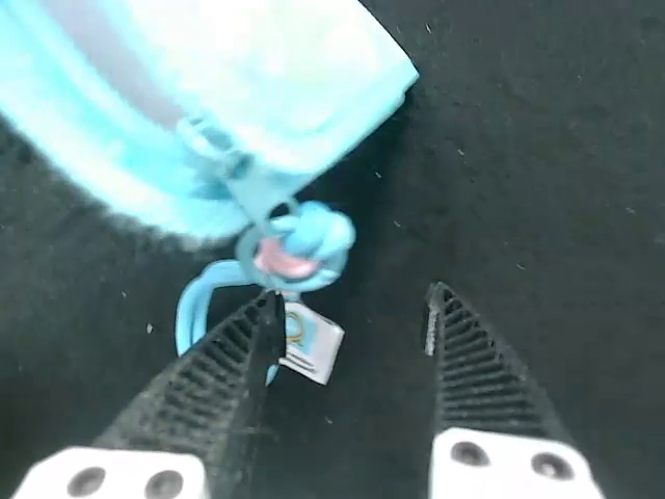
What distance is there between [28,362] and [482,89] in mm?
238

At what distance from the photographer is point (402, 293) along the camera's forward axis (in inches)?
8.15

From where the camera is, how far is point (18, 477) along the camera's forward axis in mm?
166

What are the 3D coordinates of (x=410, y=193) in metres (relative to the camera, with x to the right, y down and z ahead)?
(0.032, -0.026, 0.220)

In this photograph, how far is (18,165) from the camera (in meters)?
0.20

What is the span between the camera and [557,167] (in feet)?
0.78

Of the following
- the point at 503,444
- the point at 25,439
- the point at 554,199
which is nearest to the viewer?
the point at 503,444

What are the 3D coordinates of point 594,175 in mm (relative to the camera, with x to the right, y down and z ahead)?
(129, -38, 240)

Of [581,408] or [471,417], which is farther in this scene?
[581,408]

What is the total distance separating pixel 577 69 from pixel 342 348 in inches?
7.79

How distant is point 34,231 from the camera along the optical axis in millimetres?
192

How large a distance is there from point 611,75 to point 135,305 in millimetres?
269

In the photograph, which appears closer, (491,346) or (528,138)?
(491,346)

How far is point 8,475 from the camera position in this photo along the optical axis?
16.6cm

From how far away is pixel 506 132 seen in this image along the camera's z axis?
0.24 m

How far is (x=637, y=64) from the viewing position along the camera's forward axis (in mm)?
264

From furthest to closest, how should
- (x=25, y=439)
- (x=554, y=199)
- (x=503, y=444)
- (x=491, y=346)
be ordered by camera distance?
(x=554, y=199), (x=25, y=439), (x=491, y=346), (x=503, y=444)

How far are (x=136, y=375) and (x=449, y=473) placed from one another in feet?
0.48

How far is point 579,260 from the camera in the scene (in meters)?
0.23

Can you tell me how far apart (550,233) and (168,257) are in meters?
0.18

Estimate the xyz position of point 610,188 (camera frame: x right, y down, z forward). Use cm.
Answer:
(13.7, -3.1, 24.0)

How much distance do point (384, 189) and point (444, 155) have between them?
36mm

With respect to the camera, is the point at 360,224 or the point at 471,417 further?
the point at 360,224
